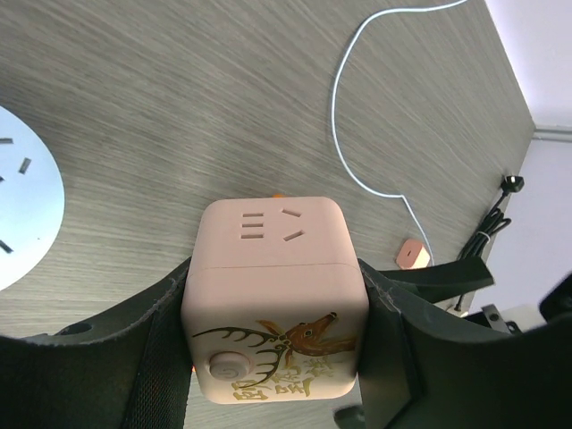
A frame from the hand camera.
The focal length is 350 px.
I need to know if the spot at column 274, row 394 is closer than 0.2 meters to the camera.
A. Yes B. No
A
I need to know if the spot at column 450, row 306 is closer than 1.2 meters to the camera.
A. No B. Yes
B
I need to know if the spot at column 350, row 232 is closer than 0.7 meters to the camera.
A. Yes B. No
A
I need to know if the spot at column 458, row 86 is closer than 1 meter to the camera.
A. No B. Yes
B
